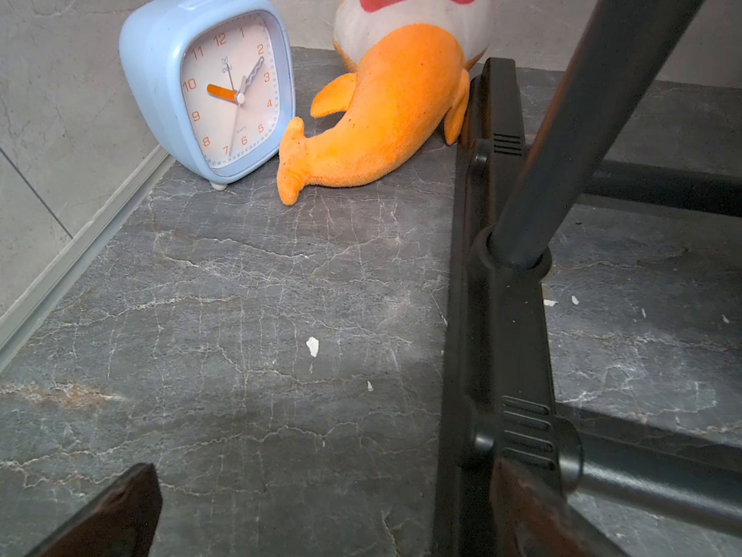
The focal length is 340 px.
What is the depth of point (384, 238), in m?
0.212
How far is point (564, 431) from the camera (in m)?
0.112
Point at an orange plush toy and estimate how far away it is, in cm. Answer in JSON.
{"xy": [407, 45], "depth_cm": 21.7}
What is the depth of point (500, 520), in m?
0.091
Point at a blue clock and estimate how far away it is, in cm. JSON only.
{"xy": [207, 64], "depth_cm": 19.2}
